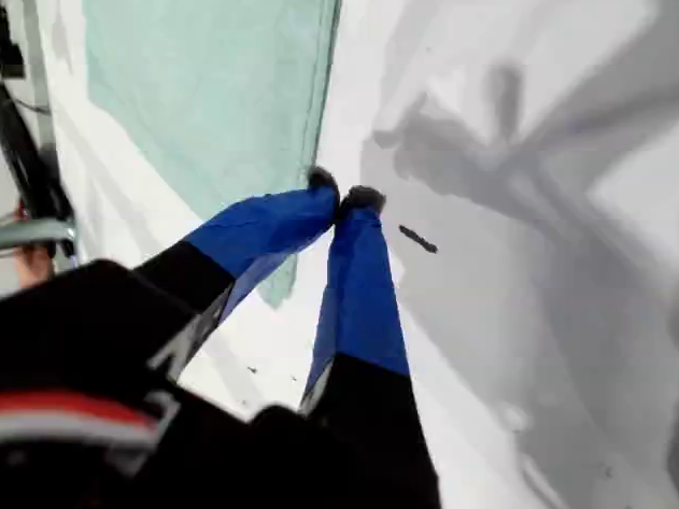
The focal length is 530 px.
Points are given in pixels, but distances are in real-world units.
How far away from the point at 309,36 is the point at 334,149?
0.132 ft

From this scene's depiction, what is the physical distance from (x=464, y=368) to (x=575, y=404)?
0.037 m

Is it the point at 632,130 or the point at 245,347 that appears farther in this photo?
the point at 245,347

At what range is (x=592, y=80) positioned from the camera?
0.127 m

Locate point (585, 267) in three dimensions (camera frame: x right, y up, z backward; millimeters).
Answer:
(65, -3, -140)

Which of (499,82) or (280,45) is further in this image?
(280,45)

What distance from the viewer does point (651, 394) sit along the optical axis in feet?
0.448

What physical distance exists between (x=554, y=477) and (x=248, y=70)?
0.188 m

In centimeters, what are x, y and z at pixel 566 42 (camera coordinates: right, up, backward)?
(5.5, 5.1, -12.9)

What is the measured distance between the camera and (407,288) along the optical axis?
7.50 inches

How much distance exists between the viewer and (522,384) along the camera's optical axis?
165mm

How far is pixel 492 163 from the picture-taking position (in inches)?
6.00

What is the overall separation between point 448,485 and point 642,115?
14.6 centimetres

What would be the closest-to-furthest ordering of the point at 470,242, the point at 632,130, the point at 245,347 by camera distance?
the point at 632,130, the point at 470,242, the point at 245,347

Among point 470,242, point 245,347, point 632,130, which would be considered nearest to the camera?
point 632,130

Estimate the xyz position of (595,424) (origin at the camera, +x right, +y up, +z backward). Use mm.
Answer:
(72, -48, -150)

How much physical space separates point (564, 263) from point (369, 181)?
0.243 ft

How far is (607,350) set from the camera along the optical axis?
5.59 inches

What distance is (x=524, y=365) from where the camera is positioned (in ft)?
0.532

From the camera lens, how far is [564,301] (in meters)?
0.147

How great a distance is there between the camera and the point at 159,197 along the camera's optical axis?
1.074ft

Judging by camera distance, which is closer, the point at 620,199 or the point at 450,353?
the point at 620,199
